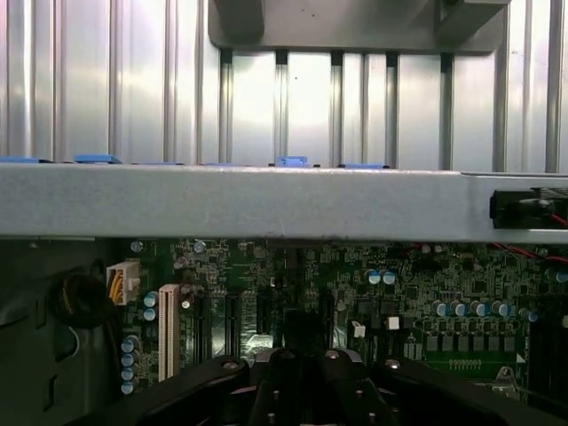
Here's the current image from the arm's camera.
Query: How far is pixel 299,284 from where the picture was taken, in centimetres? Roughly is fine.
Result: Approximately 23 centimetres.
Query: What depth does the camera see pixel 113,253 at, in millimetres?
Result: Approximately 228 millimetres.
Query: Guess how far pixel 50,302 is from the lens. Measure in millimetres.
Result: Approximately 169 millimetres.
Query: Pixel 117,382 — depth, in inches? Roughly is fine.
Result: Approximately 9 inches.
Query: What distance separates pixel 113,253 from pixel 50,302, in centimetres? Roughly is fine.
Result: Approximately 6 centimetres.
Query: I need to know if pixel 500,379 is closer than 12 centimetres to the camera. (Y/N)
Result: N.
